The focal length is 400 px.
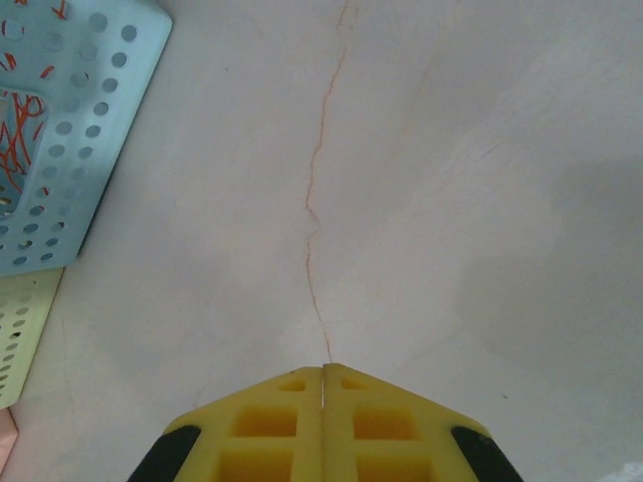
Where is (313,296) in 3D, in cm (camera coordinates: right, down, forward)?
(-0.2, 2.4, 17.2)

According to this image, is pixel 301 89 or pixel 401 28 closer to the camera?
pixel 401 28

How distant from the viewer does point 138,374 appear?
0.258 meters

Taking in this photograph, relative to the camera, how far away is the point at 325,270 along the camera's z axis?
168 mm

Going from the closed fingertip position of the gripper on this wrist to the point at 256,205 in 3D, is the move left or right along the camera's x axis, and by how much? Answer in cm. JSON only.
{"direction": "left", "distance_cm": 3.1}

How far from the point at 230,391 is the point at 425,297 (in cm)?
12.2

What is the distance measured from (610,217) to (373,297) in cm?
8.2

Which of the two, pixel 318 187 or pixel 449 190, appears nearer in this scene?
pixel 449 190

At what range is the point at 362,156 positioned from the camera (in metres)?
0.154

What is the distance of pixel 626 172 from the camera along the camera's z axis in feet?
0.356

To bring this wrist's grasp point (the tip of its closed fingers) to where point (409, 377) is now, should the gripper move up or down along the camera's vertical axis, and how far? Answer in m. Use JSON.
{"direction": "down", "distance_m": 0.018}

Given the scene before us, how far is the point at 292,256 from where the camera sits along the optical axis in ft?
0.581

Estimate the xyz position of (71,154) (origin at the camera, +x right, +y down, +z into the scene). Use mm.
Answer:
(-139, -49, 219)

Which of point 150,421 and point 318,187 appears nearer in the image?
point 318,187

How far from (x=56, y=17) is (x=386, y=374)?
202mm

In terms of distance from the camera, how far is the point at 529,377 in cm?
12.6

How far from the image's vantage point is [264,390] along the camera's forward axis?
0.251 feet

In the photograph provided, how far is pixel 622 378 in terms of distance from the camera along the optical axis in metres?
0.113

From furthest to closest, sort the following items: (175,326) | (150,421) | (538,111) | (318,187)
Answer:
(150,421) → (175,326) → (318,187) → (538,111)

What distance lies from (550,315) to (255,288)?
4.89 inches

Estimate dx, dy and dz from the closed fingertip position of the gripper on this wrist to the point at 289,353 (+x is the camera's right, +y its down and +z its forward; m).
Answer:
(-0.015, 0.019, 0.089)

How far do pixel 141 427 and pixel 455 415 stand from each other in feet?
0.849

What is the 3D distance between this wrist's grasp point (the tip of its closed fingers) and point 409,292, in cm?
6.4

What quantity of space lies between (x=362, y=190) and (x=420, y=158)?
2.6 centimetres

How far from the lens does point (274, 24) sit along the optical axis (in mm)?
172

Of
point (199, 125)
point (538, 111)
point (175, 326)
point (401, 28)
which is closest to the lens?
point (538, 111)

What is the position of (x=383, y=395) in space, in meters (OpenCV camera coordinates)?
(0.012, 0.029, 0.075)
